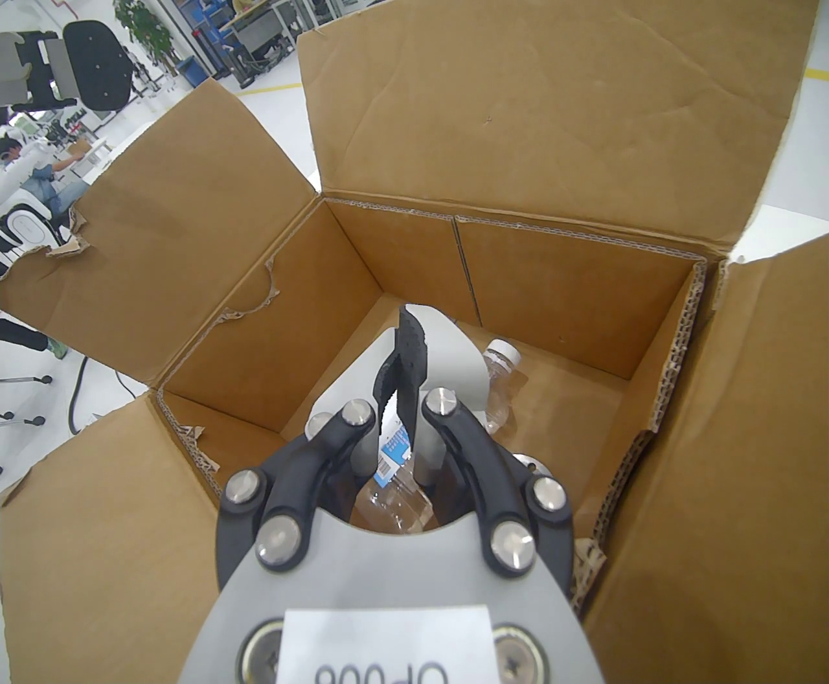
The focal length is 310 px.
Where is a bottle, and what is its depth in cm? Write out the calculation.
Pixel: (502, 357)
Edge pixels: (501, 339), (504, 423)
Size in the image = √((504 - 501)² + (423 - 339)²) = 84 px
Physical size ≈ 7.9 cm
Distance from the camera = focal length × physical size / size in the image = 310 × 7.9 / 84 = 29.2 cm
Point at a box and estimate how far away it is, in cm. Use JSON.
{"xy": [551, 174], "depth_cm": 16.4}
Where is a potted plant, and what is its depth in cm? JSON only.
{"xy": [147, 32], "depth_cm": 364.7}
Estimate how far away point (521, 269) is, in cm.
22.1
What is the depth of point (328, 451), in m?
0.08
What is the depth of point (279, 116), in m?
2.87
